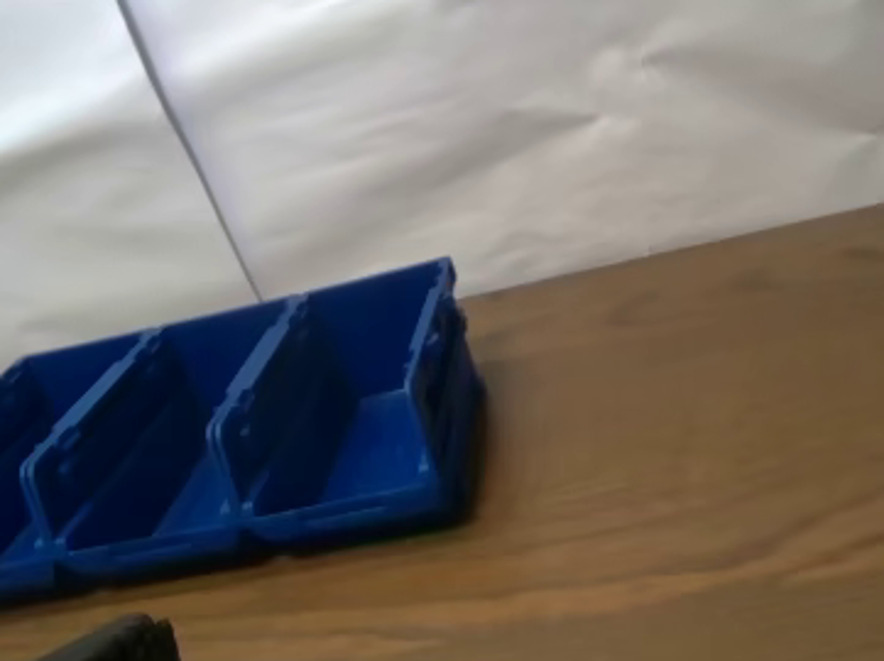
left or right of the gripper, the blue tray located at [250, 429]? left
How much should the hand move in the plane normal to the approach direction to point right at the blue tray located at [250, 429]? left by 6.1 in, down by 5.2 in
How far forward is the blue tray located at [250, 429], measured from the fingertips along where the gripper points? approx. 10.0 in
